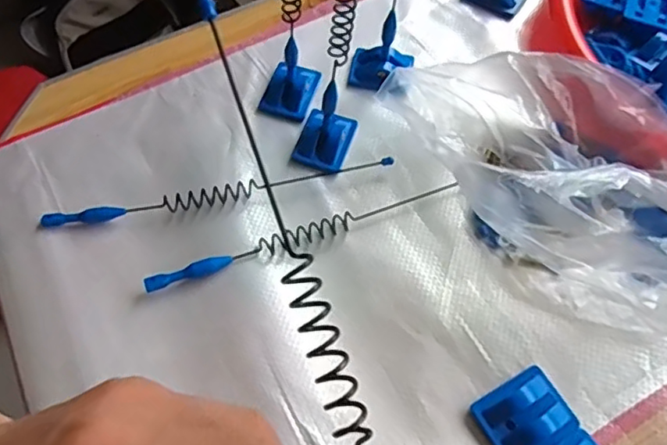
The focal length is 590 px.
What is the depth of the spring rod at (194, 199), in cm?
37.9
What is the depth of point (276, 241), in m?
0.36
